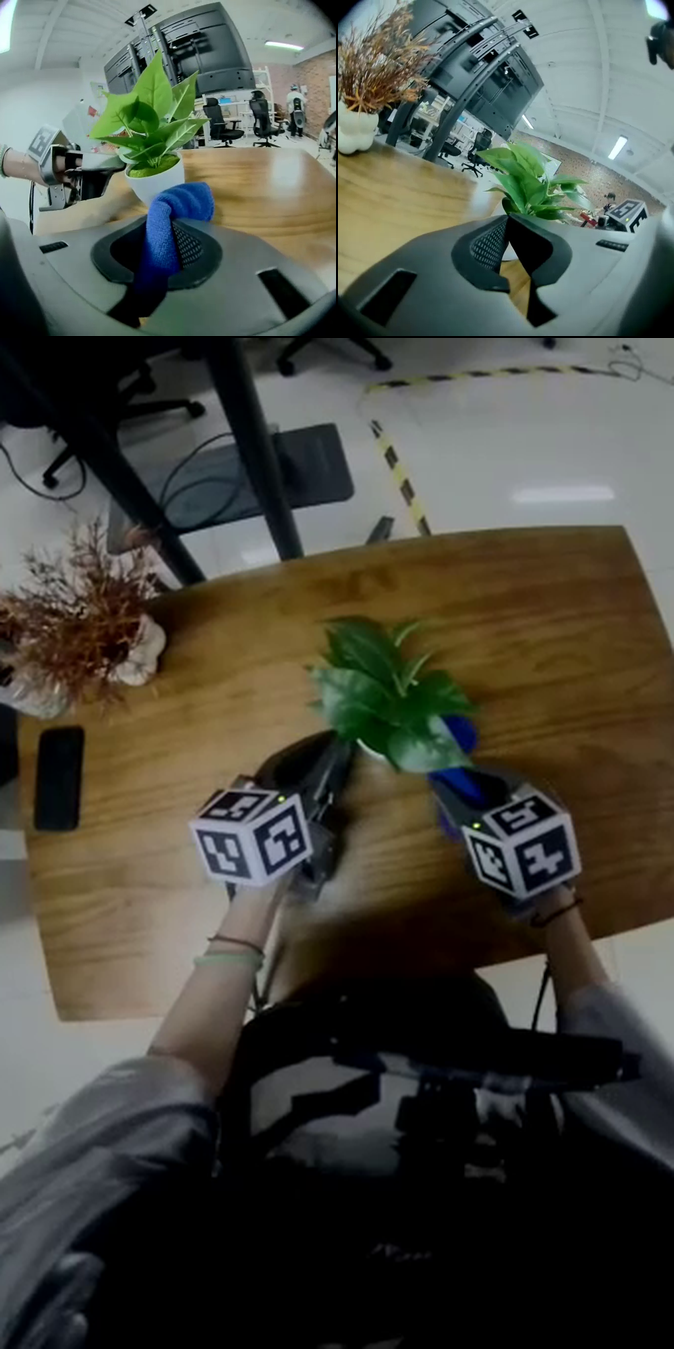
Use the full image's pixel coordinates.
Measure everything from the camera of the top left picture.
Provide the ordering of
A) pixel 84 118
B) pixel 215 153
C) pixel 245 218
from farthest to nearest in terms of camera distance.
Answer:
pixel 84 118 → pixel 215 153 → pixel 245 218

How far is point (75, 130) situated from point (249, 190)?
1783 mm

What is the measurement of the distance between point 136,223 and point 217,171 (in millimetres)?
224

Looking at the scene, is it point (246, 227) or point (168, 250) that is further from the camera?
point (246, 227)

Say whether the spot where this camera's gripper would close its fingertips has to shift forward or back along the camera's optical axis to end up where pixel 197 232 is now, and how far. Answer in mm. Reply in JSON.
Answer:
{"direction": "back", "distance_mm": 38}

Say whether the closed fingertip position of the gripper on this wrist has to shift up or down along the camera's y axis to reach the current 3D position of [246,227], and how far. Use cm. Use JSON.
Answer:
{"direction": "down", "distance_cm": 2.9}

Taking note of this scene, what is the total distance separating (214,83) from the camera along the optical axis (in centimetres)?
41.7

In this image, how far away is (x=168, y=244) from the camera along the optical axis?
77 millimetres

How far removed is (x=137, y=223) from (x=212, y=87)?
2.168 ft

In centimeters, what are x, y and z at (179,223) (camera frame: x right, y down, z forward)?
(1.1, 5.2, 8.6)

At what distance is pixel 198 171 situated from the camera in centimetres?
26.1

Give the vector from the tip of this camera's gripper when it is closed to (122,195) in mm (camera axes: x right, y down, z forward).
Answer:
(-106, 21, 140)

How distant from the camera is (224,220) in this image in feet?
0.42

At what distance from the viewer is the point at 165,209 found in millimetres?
97

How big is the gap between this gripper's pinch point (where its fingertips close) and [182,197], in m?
0.04

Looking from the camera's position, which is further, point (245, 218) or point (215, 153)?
point (215, 153)

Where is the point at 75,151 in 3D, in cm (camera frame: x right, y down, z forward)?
(-14.9, -2.6, 12.2)

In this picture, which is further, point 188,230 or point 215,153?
point 215,153

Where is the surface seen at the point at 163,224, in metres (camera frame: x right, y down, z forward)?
(-0.004, 0.054, 0.087)

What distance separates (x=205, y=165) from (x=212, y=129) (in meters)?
1.75

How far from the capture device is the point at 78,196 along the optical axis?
0.497 ft

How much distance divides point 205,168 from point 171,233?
21.4 centimetres

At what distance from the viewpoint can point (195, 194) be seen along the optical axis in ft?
0.38

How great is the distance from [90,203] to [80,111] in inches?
59.04

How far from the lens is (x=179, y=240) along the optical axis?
0.08 m

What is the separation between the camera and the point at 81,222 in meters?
0.17

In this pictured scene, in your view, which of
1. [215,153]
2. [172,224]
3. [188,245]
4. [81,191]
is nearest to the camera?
[188,245]
